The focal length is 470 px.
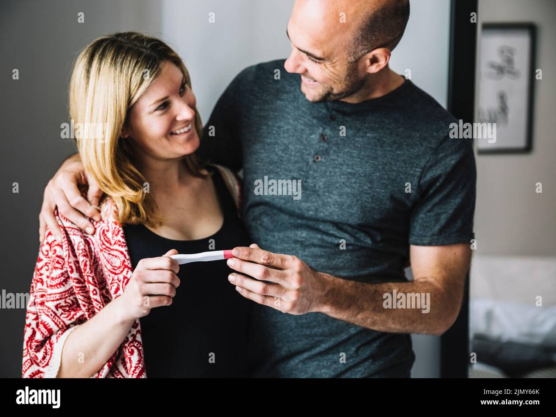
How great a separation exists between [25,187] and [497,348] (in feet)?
4.44

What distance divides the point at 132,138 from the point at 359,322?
0.66 metres

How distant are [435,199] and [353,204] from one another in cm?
19

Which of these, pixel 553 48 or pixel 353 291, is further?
pixel 553 48

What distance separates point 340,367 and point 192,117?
69cm

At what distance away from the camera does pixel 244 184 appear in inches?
48.2

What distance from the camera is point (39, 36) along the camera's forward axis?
105 cm

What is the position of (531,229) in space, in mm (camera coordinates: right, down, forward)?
(725, 60, 1334)

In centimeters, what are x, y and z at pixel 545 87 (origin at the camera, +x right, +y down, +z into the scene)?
(73, -33, 127)

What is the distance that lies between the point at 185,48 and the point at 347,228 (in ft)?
1.90

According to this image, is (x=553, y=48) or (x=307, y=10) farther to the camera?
(x=553, y=48)

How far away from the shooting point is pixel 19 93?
1068 mm

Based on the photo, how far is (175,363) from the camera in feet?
3.53

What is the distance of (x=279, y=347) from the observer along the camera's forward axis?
1.17 m

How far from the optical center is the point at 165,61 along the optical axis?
3.36ft

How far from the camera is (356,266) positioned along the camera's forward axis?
1144 mm

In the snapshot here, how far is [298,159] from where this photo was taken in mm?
1133

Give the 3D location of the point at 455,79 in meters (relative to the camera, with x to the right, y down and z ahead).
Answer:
(0.47, -0.35, 1.25)

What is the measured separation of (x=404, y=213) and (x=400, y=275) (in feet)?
0.57

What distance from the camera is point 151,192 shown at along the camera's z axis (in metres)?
1.09
